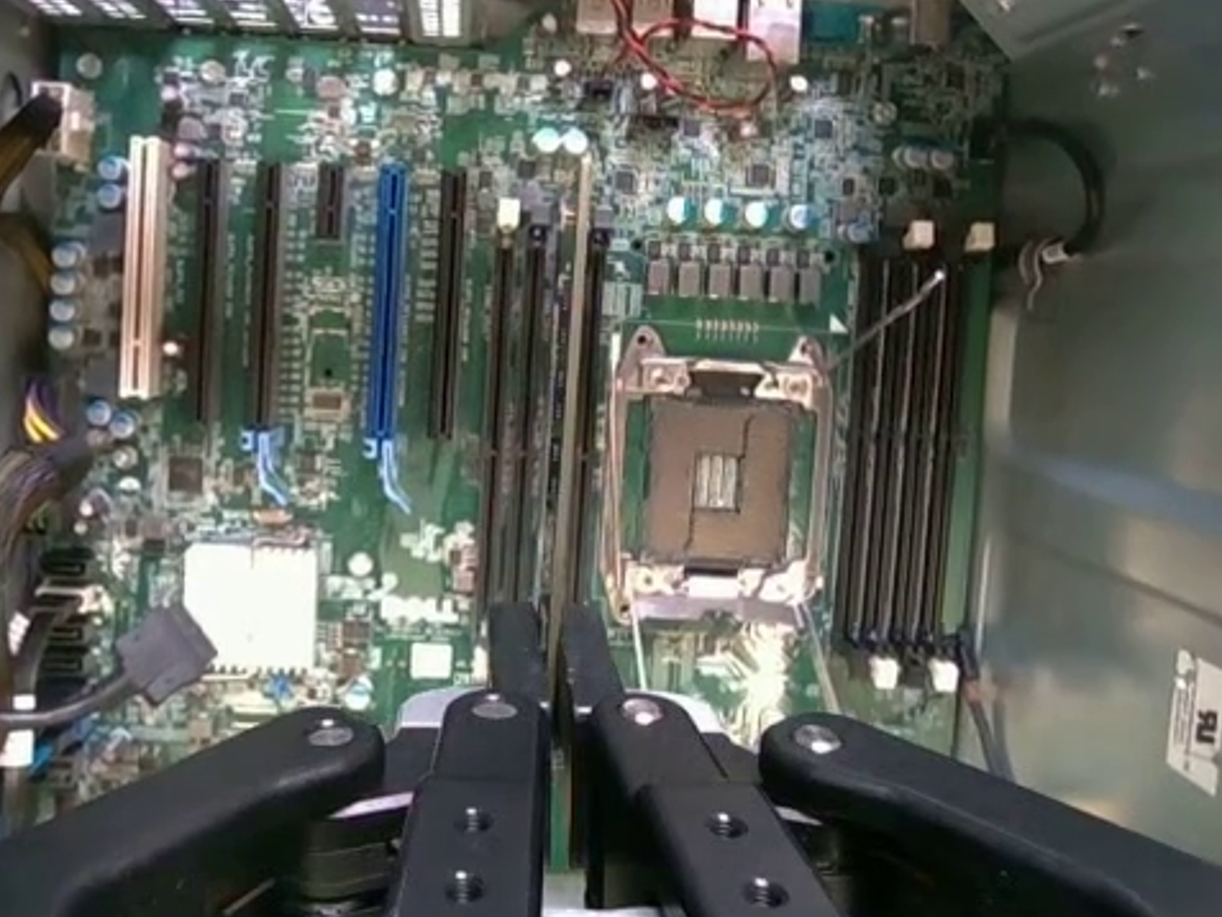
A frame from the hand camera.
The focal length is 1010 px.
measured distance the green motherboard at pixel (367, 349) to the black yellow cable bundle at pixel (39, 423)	10.6 centimeters
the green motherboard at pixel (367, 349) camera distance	34.2 centimeters
